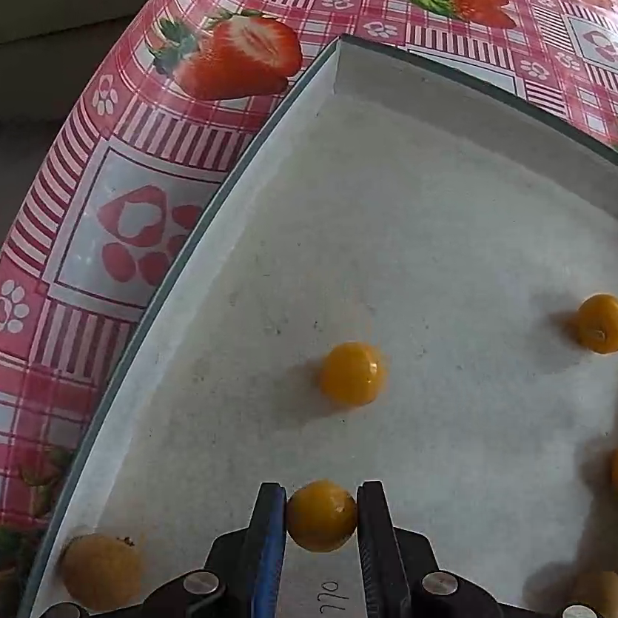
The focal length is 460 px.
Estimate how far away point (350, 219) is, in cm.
17.6
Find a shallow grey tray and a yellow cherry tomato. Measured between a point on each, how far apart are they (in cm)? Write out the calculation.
Shallow grey tray: at (311, 95), depth ≈ 17.0 cm
Yellow cherry tomato: at (322, 515), depth ≈ 11.5 cm
Offset in the image plane ≈ 15.7 cm
Depth offset = 17.0 − 11.5 = 5.5 cm
Distance = √(offset in the image plane² + depth offset²) = √(15.7² + 5.5²) = 16.6 cm
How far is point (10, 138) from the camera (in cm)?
82.4
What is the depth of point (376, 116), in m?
0.191
